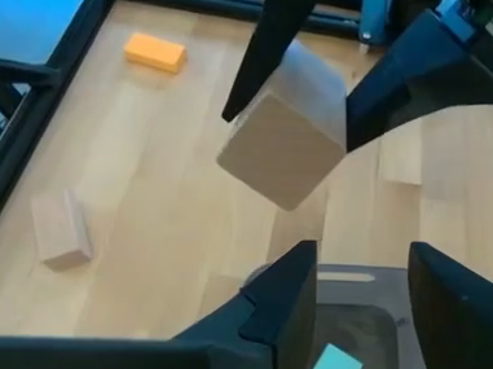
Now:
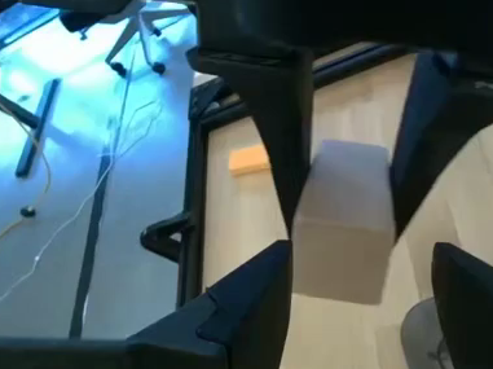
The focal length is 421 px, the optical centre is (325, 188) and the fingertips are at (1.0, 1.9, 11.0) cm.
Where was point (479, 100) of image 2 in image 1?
[482, 76]
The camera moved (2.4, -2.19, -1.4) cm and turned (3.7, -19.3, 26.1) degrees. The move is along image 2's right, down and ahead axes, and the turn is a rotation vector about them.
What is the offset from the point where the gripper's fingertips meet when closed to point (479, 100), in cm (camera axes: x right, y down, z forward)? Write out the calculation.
Same point in image 1: (482, 76)
Lens distortion: small
With the camera's turn undone = (482, 76) rotated by (-3.7, 19.3, -26.1) degrees = (586, -15)
Parallax in y = -15 - 100 = -115 px
Pixels from centre = -15 - 188 = -203 px
Depth = (focal length × move down - pixels from centre × move ahead) / parallax = (421 × (-2.19) - (-203) × (-1.4)) / (-115) = (-921.99 - 284.2) / (-115) = -1206.19 / (-115) = 10.5 cm
Right of the camera = (x - centre x) × depth / focal length = (479 - 325) × 10.5 / 421 = 3.8 cm
Down from the camera = (y - centre y) × depth / focal length = (100 - 188) × 10.5 / 421 = -2.2 cm
From the fingertips = (right, down, depth) - fingertips = (3.8, -2.2, 10.5) - (1.0, 1.9, 11.0) = (2.8, -4.1, -0.5) cm
If I closed now, would that point be between the fingertips? no
